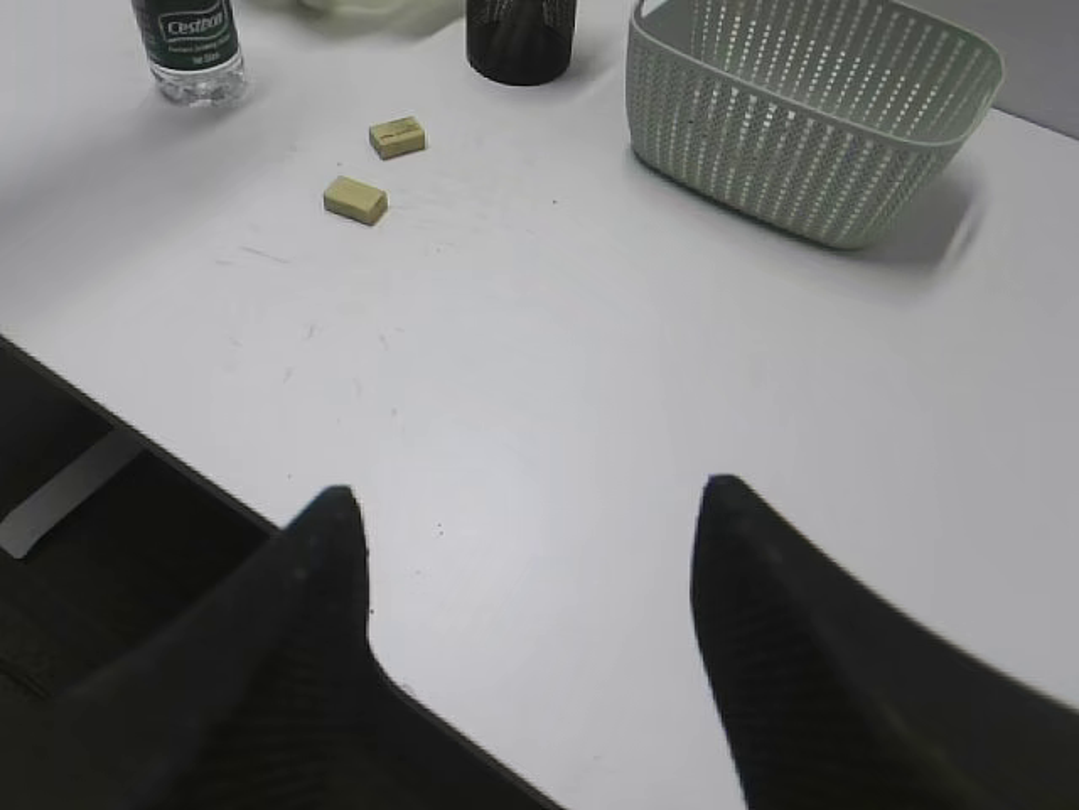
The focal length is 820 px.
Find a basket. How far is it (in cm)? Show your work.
Position in the image: (806, 113)
Endpoints: (629, 124), (977, 124)
Apparent size = 977 - 629 = 348 px
Physical size ≈ 20.2 cm
Distance from the camera = focal length * physical size / apparent size = 820 * 20.2 / 348 = 47.6 cm
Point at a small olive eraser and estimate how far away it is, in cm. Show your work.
Position in the image: (349, 198)
Endpoints: (325, 189), (384, 211)
Apparent size = sqrt((384 - 325)^2 + (211 - 189)^2) = 63 px
Physical size ≈ 3.7 cm
Distance from the camera = focal length * physical size / apparent size = 820 * 3.7 / 63 = 48.2 cm
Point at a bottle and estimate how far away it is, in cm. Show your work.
Position in the image: (189, 34)
Endpoints: (149, 59), (236, 40)
Apparent size = sqrt((236 - 149)^2 + (59 - 40)^2) = 89 px
Physical size ≈ 5.5 cm
Distance from the camera = focal length * physical size / apparent size = 820 * 5.5 / 89 = 50.7 cm
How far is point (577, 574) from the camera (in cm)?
36.7
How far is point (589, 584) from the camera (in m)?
0.364
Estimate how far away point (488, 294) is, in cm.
47.0
